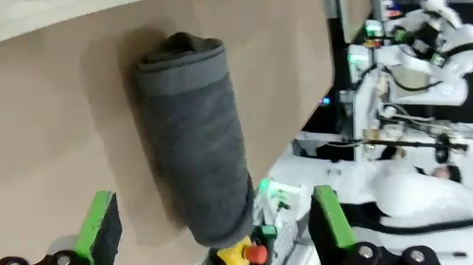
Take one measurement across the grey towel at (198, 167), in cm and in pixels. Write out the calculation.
True span ~ 22.0 cm
Edge pixels: (172, 35), (214, 247)
Apparent span = sqrt((214 - 172)**2 + (247 - 35)**2) = 216 px
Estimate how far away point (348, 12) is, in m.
1.689
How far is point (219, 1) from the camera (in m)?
0.438
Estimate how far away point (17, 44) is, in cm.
21.9
